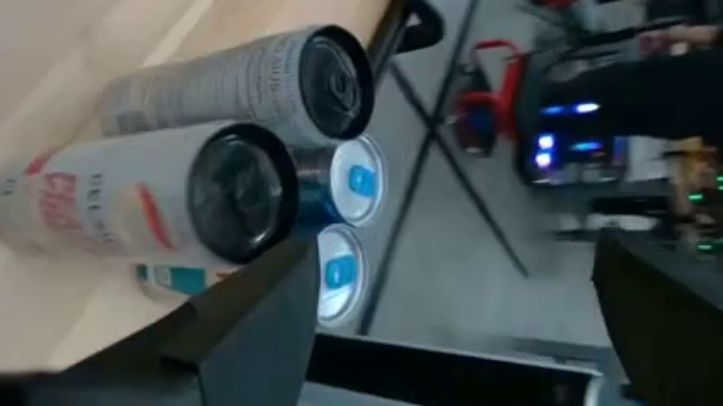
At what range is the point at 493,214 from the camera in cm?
303.3

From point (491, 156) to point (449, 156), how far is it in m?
0.49

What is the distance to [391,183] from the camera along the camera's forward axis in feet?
7.32

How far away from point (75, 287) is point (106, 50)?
13.9 cm

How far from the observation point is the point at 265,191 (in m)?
0.22

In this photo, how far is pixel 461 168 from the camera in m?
2.74

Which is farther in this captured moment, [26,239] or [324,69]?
[26,239]

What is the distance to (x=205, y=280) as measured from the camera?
0.31 m

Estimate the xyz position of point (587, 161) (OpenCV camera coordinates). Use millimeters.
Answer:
(1355, -250, 3259)

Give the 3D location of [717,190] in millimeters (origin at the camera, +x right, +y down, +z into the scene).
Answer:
(1995, -69, 3005)

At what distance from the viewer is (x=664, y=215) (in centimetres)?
319.9

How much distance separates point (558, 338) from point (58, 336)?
3.92 m

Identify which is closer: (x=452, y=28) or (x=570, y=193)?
(x=452, y=28)

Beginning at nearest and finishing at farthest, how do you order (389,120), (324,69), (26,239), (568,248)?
(324,69) → (26,239) → (389,120) → (568,248)

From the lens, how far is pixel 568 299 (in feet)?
13.03

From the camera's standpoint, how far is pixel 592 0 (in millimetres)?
3900

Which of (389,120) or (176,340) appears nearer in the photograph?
(176,340)

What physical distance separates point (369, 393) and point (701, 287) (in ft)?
3.98

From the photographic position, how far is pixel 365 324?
2.08 metres

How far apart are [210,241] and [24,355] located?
0.17m

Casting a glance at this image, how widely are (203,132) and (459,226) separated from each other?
2551 mm

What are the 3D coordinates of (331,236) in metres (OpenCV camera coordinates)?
(-0.015, 0.017, 0.288)

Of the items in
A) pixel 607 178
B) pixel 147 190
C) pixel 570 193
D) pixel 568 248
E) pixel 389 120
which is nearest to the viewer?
pixel 147 190
